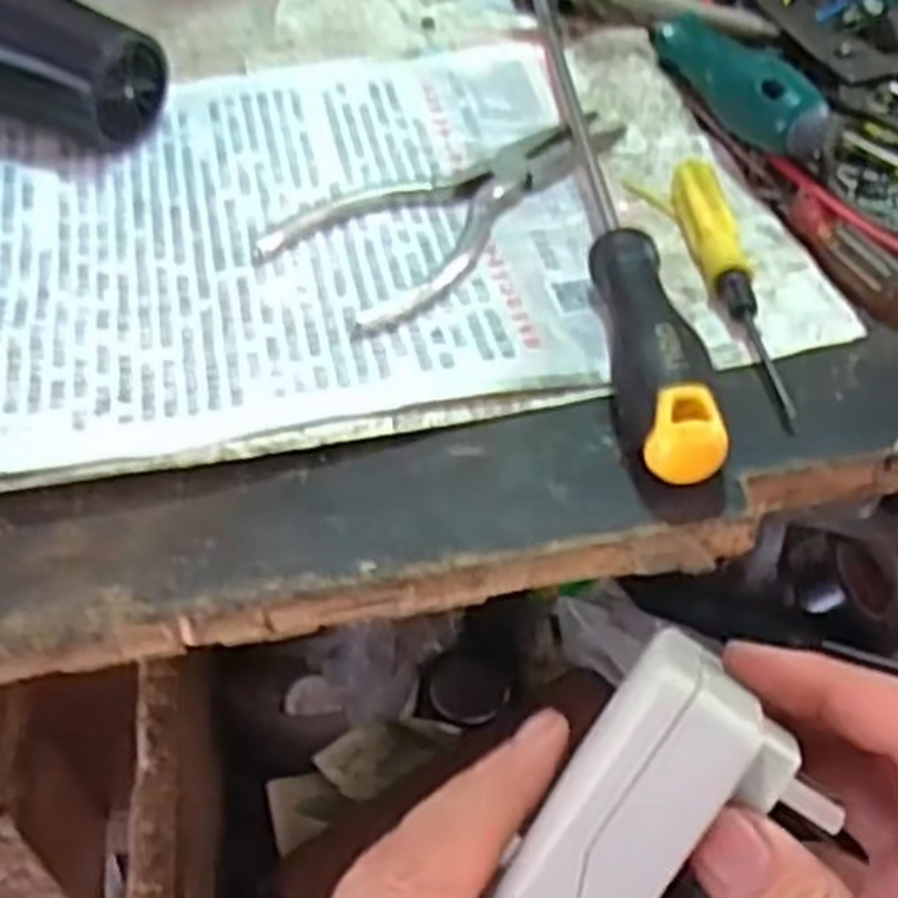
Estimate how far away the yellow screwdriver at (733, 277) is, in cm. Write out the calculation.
Edge pixels: (682, 160), (790, 433)
Actual size across the view: about 9.8 cm
Size in the image = sqrt((790 - 682)^2 + (433 - 160)^2) = 294 px
Focal length: about 1090 px
Distance from the camera = focal length * actual size / size in the image = 1090 * 9.8 / 294 = 36.3 cm
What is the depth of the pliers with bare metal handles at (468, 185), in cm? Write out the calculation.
Edge pixels: (253, 259), (624, 134)
Actual size across the view: about 14.6 cm
Size in the image = sqrt((624 - 253)^2 + (259 - 134)^2) = 391 px
Distance from the camera = focal length * actual size / size in the image = 1090 * 14.6 / 391 = 40.7 cm
